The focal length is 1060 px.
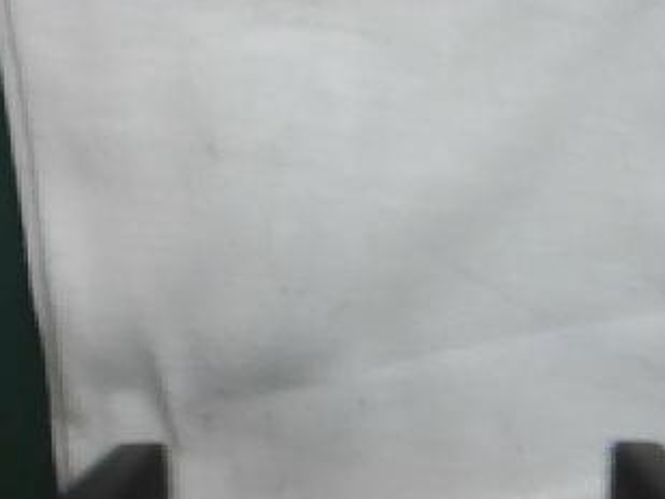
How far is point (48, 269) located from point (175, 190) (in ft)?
0.078

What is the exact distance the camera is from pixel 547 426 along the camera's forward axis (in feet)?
0.634

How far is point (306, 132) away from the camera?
0.176 metres

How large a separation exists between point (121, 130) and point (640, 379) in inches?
4.03

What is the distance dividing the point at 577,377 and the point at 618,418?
1.2 cm

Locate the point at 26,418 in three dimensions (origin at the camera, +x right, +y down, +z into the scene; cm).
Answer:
(-5.0, 2.8, 17.9)

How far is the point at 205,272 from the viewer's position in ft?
0.584

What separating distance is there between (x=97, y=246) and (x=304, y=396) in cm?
4.4

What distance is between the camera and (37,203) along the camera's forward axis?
0.567 feet

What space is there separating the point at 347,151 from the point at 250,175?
16 millimetres

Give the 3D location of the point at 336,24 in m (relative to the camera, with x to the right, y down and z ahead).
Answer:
(0.001, -0.037, 0.175)

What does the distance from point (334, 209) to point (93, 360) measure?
0.047 metres

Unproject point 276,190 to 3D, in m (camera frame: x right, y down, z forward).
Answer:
(-0.009, -0.010, 0.176)

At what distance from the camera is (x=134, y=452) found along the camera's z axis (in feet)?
0.372

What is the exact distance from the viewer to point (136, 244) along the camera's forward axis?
17.6 centimetres

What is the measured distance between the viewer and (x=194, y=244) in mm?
177

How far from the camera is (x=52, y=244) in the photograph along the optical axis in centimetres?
17.4

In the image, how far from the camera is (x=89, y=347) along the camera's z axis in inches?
6.97
